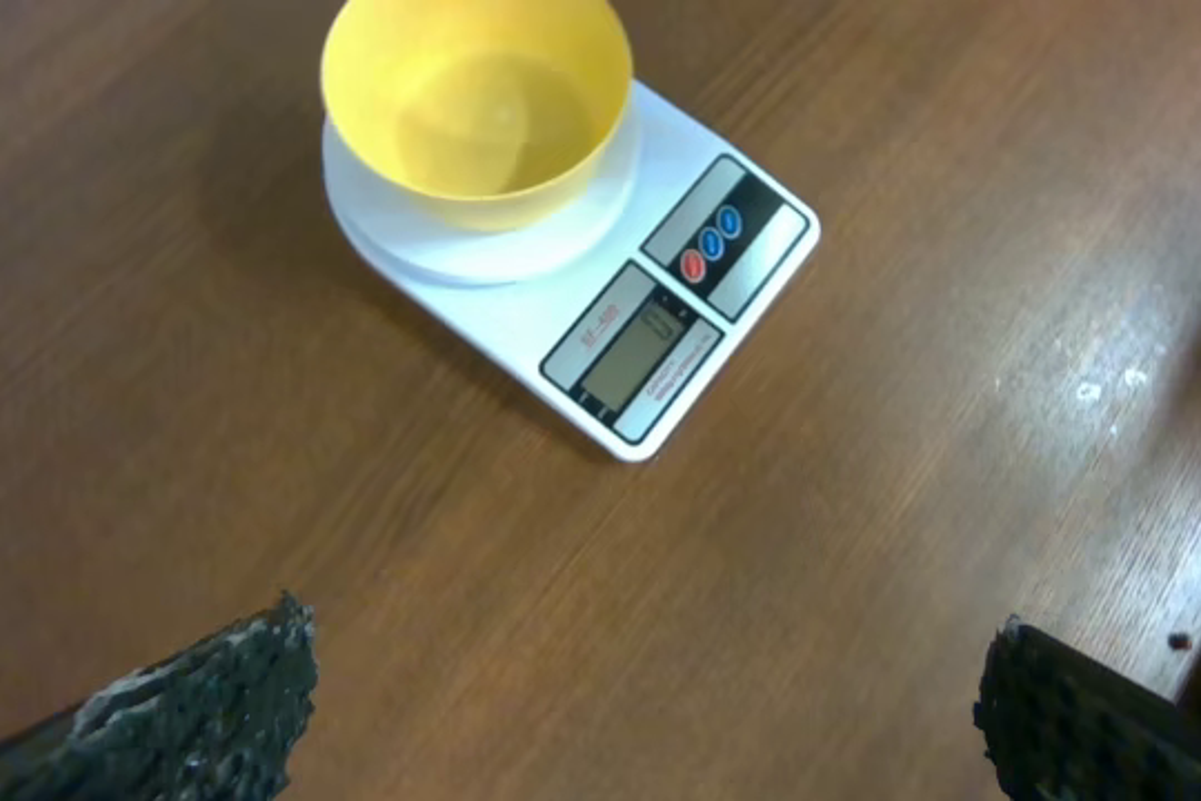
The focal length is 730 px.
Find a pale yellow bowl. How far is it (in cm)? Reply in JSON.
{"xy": [472, 85], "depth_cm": 32.4}
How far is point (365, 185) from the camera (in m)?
0.314
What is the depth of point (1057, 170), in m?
0.384
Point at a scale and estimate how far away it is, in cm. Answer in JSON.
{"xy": [610, 299], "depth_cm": 32.3}
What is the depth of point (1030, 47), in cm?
40.5
